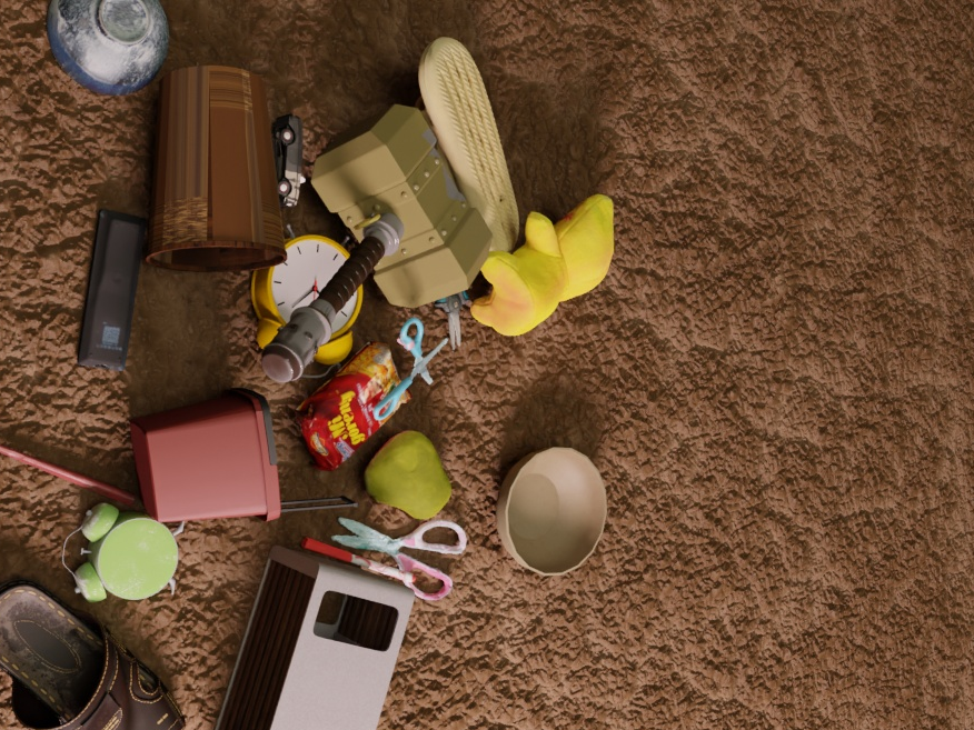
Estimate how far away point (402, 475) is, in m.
1.10
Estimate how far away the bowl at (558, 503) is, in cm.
121.5
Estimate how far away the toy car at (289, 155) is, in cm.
103.8
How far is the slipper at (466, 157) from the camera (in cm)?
111.9
